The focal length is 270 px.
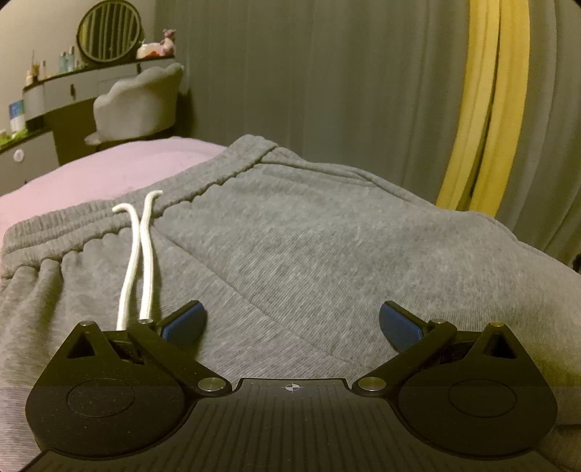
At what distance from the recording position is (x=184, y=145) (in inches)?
17.46

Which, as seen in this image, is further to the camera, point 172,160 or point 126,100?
point 126,100

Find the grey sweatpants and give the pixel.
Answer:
(327, 246)

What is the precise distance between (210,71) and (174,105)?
239mm

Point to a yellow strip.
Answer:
(487,109)

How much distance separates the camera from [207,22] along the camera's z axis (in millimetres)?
941

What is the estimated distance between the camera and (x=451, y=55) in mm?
595

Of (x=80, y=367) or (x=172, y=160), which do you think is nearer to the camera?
(x=80, y=367)

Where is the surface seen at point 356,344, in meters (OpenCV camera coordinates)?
(0.031, 0.048, 0.123)

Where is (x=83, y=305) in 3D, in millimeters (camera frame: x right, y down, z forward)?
(-117, 34, 117)

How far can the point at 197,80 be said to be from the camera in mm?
1118

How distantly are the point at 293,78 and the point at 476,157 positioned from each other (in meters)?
0.72

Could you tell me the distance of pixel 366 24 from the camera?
670mm

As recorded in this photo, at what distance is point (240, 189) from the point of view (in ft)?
0.78

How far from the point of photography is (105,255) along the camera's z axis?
14.8cm

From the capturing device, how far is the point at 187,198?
0.712 feet

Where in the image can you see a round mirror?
[109, 31]

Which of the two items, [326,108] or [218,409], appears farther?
[326,108]

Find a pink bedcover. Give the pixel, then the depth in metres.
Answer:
(109,167), 0.371 metres

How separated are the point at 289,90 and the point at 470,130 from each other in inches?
26.57

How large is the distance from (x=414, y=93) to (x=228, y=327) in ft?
3.00
